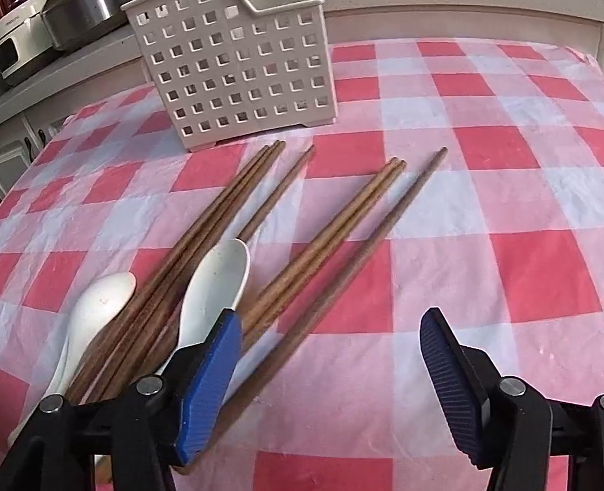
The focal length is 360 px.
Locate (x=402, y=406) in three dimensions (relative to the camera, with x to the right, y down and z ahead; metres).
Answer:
(0.041, 0.068, 0.134)

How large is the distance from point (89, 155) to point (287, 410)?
0.393 metres

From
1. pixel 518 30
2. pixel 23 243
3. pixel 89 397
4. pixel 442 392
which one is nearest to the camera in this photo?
pixel 442 392

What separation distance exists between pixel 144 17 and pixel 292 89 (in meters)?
0.134

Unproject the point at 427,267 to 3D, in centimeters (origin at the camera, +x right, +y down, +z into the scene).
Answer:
(6.5, 1.2, 17.7)

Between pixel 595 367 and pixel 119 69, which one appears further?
pixel 119 69

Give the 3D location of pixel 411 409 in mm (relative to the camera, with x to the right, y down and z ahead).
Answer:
(44, 69, 132)

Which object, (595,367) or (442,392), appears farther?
(595,367)

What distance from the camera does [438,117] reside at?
0.881 ft

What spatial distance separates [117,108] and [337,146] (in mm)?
406

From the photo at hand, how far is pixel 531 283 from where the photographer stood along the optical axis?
0.508 feet

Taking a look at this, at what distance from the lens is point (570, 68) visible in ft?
0.996

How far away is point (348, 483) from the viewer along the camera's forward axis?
118 millimetres

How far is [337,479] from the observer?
0.120 m

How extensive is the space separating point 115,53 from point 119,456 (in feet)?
1.977

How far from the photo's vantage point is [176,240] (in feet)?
0.762

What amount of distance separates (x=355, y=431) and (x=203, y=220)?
0.536 feet

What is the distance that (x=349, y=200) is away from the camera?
0.222 m

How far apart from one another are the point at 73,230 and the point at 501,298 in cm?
32.9

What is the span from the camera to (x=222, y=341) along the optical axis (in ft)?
0.335

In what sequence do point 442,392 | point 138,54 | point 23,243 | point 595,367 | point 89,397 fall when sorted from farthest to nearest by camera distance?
point 138,54 → point 23,243 → point 89,397 → point 595,367 → point 442,392

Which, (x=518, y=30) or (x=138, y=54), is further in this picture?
(x=138, y=54)

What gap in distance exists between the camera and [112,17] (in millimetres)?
638
